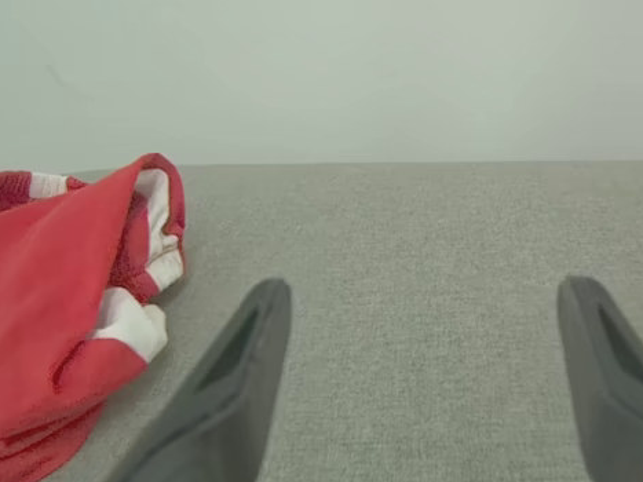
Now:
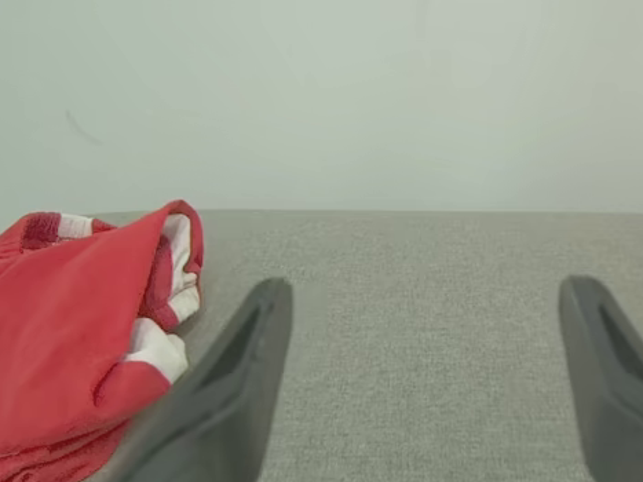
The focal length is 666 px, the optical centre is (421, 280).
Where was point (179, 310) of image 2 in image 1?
[159, 278]
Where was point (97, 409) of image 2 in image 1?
[58, 395]
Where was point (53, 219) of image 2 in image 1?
[22, 179]
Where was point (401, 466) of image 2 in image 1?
[411, 453]
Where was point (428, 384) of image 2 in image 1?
[441, 357]
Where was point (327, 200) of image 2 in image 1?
[328, 153]
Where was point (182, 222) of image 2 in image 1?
[159, 178]
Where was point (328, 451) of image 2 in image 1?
[327, 436]
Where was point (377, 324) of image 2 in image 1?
[382, 288]
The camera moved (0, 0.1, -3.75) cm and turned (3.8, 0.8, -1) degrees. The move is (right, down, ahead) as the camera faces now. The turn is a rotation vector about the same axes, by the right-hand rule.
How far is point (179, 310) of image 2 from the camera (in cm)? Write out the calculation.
Match in image 1: (159, 278)
Lens distortion: small
Without the rotation = (159, 278) rotated by (-3.8, -0.8, 1) degrees = (147, 318)
Shift in x = 147 - 179 = -32 px
Pixels from centre = 147 - 421 = -274 px
Depth = (focal length * move right - pixels from centre * move ahead) / shift = (666 * 0 - (-274) * (-3.75)) / (-32) = (0 - 1027.5) / (-32) = -1027.5 / (-32) = 32.1 cm
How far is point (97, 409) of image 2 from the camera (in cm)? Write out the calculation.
Match in image 1: (58, 395)
Lens distortion: small
Without the rotation = (58, 395) rotated by (-3.8, -0.8, 1) degrees = (38, 436)
Shift in x = 38 - 97 = -59 px
Pixels from centre = 38 - 421 = -383 px
Depth = (focal length * move right - pixels from centre * move ahead) / shift = (666 * 0 - (-383) * (-3.75)) / (-59) = (0 - 1436.25) / (-59) = -1436.25 / (-59) = 24.3 cm
